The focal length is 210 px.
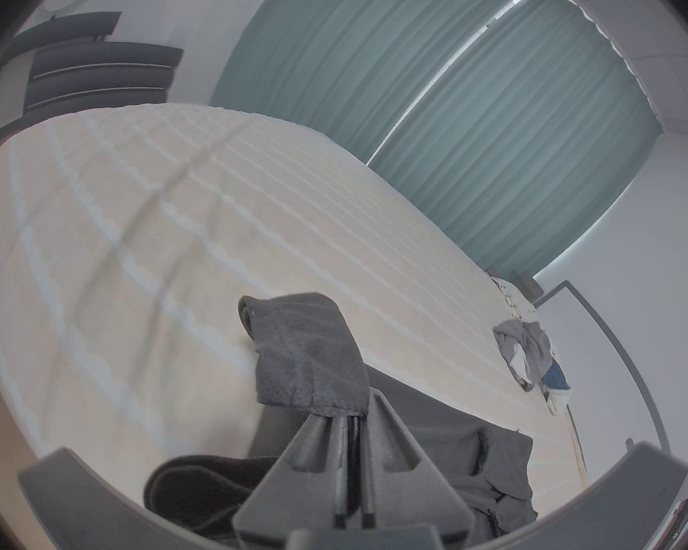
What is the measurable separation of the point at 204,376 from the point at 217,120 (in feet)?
1.921

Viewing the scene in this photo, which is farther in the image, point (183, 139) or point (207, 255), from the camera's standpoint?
point (183, 139)

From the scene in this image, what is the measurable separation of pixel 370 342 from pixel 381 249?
24.4 centimetres

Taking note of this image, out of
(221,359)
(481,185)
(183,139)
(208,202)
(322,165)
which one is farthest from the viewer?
(481,185)

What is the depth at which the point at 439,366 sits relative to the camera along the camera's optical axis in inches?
11.10

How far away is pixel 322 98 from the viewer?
4.173ft

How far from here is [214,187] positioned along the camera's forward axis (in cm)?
25.1

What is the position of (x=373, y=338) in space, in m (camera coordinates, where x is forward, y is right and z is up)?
(0.246, 0.036, -0.077)

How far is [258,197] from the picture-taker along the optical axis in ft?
0.985

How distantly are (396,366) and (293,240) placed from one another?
0.212m

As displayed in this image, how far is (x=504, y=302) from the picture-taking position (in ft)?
3.403

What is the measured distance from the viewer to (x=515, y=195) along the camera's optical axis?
1208 millimetres

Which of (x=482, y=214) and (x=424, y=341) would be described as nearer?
(x=424, y=341)

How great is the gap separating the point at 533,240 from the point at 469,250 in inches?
22.33

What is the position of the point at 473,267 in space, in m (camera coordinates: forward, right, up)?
(1.108, 0.767, 0.049)

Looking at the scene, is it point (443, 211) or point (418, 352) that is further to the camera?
point (443, 211)

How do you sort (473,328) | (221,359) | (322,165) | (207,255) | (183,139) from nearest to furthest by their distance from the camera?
(221,359), (207,255), (183,139), (473,328), (322,165)

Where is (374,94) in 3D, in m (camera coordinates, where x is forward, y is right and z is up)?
(1.176, 0.197, 1.262)

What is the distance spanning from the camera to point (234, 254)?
0.685 feet

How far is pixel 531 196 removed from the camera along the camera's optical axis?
1.161 metres

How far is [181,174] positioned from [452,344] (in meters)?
0.514

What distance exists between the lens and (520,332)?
20.34 inches

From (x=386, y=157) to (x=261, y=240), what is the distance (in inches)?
57.41
